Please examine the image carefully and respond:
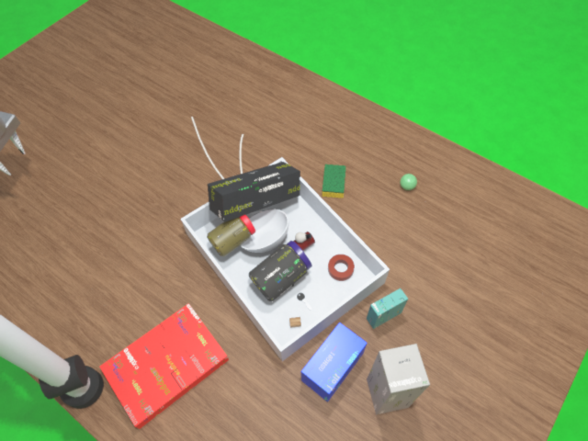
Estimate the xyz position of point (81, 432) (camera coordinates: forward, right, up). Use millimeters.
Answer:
(1563, -679, -676)

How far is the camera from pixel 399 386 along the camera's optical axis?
82.7 centimetres

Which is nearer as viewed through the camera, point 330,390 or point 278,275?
point 330,390

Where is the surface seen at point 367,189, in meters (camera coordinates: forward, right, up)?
(1.286, 0.192, 0.081)

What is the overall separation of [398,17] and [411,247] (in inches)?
71.71

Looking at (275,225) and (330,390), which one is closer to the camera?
(330,390)

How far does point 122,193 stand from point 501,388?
1019 millimetres

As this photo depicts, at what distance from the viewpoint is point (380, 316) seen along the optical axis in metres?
1.033

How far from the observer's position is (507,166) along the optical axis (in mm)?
2072

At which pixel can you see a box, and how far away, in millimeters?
(397, 378), 833 millimeters

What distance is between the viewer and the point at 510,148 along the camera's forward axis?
212.3 centimetres

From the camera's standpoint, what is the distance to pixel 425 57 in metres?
2.430

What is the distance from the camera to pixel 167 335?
3.477 feet

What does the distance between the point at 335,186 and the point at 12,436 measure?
1.305m

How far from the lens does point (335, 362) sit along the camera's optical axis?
3.201 feet

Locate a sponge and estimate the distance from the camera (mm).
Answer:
(333, 181), 1267 mm

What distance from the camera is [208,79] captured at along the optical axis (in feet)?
4.956

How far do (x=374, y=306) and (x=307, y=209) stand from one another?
33.7 cm

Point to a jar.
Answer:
[280,270]

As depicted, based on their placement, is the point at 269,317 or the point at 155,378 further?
the point at 269,317
